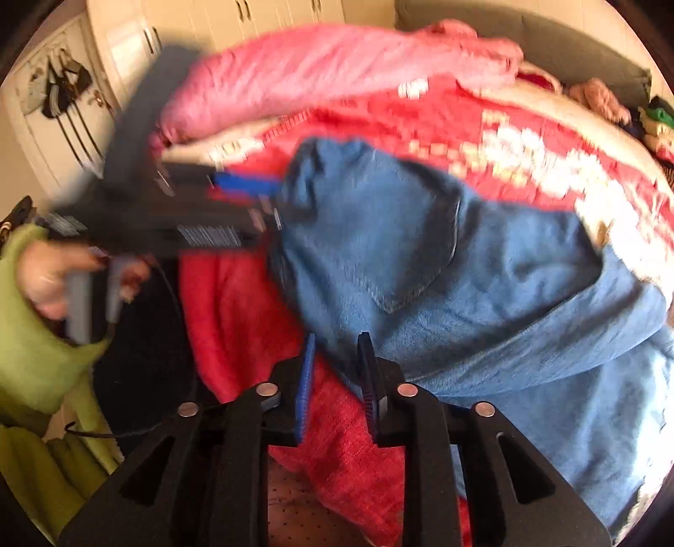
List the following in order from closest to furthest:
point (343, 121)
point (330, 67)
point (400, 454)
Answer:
point (400, 454) < point (343, 121) < point (330, 67)

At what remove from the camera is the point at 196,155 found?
41.9 centimetres

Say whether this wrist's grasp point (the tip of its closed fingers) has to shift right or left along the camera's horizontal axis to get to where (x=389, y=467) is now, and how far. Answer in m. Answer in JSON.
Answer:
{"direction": "right", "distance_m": 0.031}

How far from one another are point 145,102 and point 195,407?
12.2cm

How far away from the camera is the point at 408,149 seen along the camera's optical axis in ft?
0.97

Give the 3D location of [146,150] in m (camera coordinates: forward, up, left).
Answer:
(0.083, 0.057, 0.084)

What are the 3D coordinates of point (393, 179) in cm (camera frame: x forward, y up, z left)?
(20.5, 8.2, -5.0)

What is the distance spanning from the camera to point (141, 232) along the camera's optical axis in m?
0.09

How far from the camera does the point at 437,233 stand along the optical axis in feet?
0.56

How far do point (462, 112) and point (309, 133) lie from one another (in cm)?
25.5

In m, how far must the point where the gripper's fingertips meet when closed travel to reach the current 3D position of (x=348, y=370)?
0.03

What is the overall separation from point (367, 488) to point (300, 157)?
26.2 cm

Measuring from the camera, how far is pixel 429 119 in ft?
1.07

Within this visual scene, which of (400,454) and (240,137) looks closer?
(400,454)

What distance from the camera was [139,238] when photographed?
91 mm

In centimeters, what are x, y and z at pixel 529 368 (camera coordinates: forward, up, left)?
(11.4, -5.4, -11.5)

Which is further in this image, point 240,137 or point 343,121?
point 240,137

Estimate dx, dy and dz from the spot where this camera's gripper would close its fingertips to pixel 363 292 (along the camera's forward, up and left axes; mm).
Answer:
(41, 26, -18)

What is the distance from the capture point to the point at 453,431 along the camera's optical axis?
6.3 centimetres

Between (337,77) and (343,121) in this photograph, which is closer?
(343,121)

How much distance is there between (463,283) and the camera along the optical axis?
14.2cm

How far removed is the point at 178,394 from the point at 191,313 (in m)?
0.08

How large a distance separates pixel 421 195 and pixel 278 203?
4.49 inches

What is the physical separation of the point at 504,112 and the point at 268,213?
0.52m

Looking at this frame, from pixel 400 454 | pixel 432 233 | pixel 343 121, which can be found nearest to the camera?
pixel 400 454

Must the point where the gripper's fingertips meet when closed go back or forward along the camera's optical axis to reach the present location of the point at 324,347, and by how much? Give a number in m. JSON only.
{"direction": "forward", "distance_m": 0.028}

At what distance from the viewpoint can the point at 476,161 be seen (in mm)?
257
